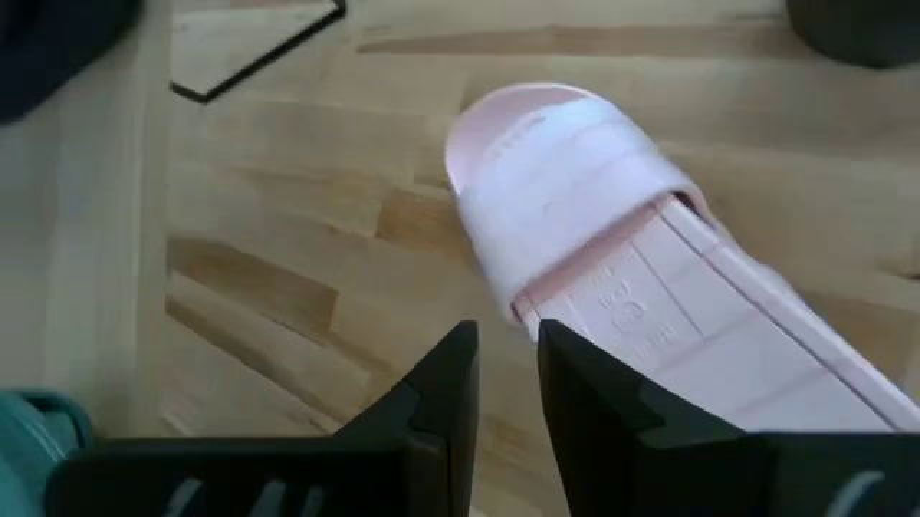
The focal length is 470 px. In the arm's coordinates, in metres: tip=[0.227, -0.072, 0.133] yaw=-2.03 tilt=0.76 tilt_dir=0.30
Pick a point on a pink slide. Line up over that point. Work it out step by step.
Pink slide: at (633, 273)
Going straight down, the gripper lands at: (623, 338)
Error right in the image ~ 0.005 m
Error up in the image ~ 0.026 m
Image right, in the arm's axes = (cos(yaw), sin(yaw)) = (cos(-2.03), sin(-2.03)) = (-0.443, -0.896)
Image up, in the arm's axes = (-sin(yaw), cos(yaw)) = (0.896, -0.443)
Move = error right * image right + error up * image up = 0.005 * (-0.443, -0.896) + 0.026 * (0.896, -0.443) = (0.021, -0.016) m
Goal = tip + move = (0.227, -0.072) + (0.021, -0.016) = (0.248, -0.088) m
Length of the move = sqrt(0.021**2 + (-0.016)**2) = 0.026 m
Lined up before the move (within 0.02 m)? 0.026 >= 0.02, so no
